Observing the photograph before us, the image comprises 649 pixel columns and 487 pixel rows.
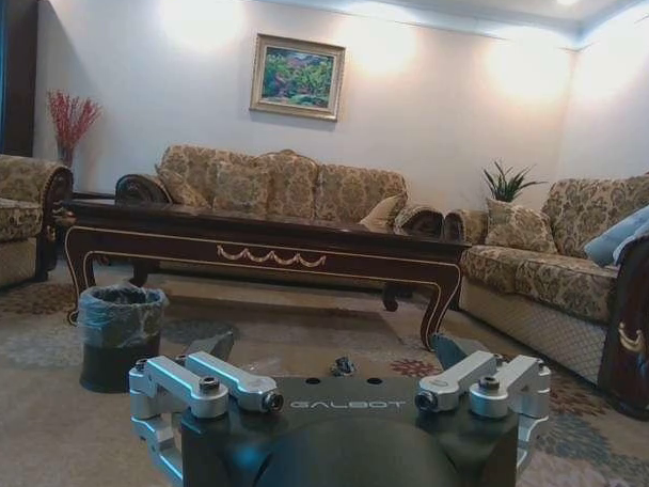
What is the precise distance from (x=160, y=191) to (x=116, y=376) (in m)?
1.89

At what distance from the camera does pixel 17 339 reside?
58.45 inches

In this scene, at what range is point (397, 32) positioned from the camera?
12.515ft

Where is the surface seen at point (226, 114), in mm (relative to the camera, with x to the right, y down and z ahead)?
(-875, -1151, 3705)

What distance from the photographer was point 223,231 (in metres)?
1.73

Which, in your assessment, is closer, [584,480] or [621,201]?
[584,480]

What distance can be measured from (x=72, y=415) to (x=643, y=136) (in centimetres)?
394.4

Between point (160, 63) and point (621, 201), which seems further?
point (160, 63)

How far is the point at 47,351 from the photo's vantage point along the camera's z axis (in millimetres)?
1413

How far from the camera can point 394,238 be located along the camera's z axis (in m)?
1.79

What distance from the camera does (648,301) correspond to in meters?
1.43

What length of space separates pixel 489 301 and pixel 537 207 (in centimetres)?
213.8

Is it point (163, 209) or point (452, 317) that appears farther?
point (452, 317)

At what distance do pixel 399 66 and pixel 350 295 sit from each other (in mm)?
2245

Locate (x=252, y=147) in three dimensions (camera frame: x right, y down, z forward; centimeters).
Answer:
(-65.5, -86.6, 376.2)

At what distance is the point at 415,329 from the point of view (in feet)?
7.38

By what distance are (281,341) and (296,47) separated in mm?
2874

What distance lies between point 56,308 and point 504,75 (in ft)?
13.34

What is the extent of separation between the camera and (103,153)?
11.798 ft

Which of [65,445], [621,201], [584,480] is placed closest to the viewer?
[65,445]

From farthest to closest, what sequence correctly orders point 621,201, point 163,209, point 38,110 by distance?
point 38,110 → point 621,201 → point 163,209

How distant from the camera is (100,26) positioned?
11.485 feet

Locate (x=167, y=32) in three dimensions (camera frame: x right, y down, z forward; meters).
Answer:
(-1.370, -1.836, 3.574)
